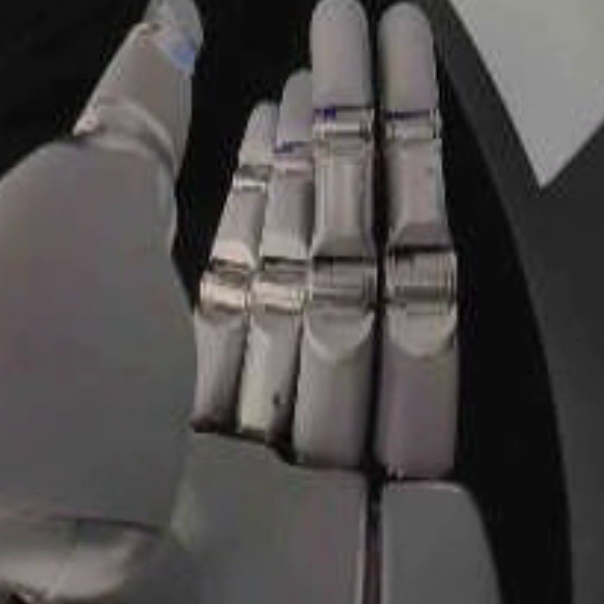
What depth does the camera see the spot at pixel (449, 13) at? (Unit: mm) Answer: 235 mm
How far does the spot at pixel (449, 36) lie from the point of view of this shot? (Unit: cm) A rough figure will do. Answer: 25 cm
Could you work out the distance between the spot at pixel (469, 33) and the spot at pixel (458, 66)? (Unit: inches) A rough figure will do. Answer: 2 in
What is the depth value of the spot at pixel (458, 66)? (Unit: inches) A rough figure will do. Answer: 10 in
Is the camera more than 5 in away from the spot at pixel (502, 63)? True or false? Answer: true
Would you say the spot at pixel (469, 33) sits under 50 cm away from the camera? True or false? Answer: true
